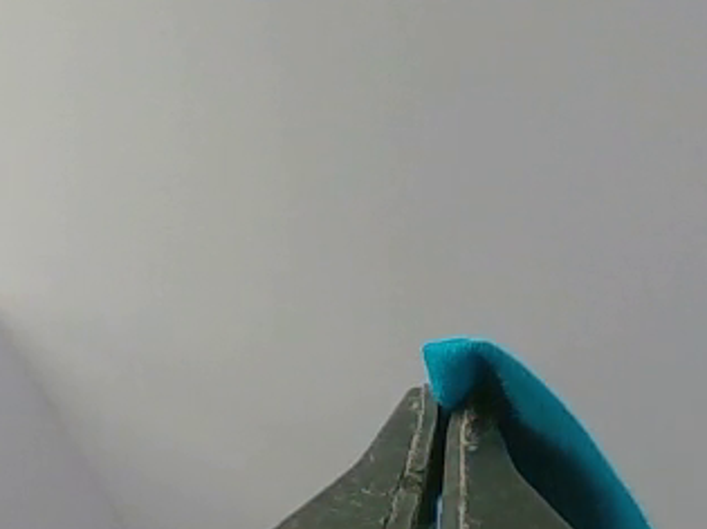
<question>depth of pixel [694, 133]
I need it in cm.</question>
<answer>About 56.3 centimetres from the camera.</answer>
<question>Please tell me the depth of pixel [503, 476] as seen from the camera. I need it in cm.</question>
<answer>10.0 centimetres.</answer>
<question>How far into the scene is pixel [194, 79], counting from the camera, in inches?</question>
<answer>Maybe 29.1 inches.</answer>
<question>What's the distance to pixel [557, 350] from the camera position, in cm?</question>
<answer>67.0 centimetres from the camera.</answer>
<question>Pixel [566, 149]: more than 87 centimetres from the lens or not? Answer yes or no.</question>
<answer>No.</answer>
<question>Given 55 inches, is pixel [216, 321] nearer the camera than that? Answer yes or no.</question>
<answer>Yes.</answer>
